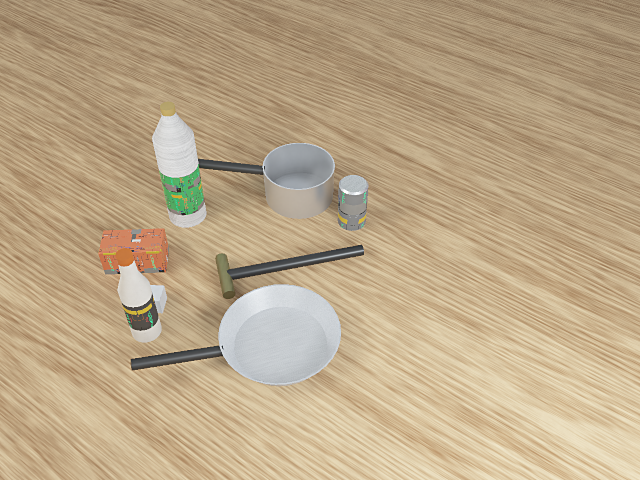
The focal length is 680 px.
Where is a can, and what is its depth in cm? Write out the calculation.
Location: (352, 202)
Edge pixels: (353, 175), (353, 230)
Apparent size = 230 − 175 = 55 px
Physical size ≈ 13.0 cm
Distance = focal length × physical size / apparent size = 680 × 13.0 / 55 = 160.7 cm
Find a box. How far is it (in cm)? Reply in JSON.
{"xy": [142, 246], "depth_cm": 145.8}
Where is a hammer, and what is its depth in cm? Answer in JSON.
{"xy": [277, 266], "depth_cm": 148.4}
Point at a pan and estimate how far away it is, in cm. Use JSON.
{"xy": [269, 337], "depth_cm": 137.7}
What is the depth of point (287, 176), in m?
1.714
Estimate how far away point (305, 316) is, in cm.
141.3
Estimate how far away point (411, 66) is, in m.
2.070
